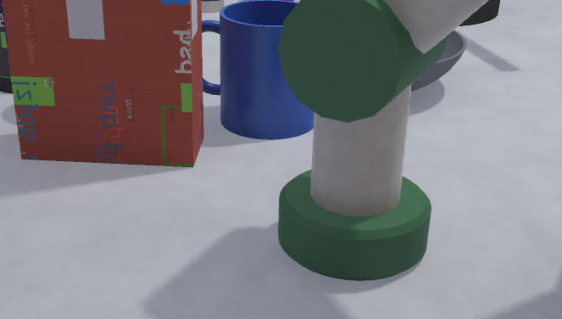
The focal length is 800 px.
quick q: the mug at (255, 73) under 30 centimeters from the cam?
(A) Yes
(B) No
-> B
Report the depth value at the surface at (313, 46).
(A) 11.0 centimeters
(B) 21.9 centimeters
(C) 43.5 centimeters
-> C
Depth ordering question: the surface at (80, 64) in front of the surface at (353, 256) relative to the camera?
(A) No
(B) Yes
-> A
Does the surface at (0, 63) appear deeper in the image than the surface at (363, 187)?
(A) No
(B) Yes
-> B
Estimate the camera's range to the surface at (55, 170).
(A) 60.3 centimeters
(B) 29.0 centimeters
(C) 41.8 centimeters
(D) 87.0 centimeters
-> A
